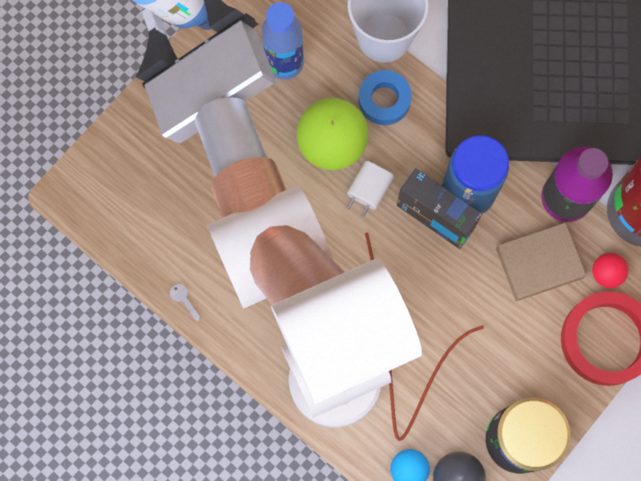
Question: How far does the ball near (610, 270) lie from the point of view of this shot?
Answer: 1.32 m.

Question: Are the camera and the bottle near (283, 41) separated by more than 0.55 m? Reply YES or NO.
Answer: YES.

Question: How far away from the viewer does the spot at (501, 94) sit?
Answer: 1.40 m.

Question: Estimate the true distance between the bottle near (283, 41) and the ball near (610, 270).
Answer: 0.44 m.

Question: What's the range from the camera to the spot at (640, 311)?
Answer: 1.33 m.

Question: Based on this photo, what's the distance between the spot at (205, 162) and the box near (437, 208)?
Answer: 0.28 m.

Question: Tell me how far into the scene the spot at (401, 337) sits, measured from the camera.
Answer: 0.83 m.

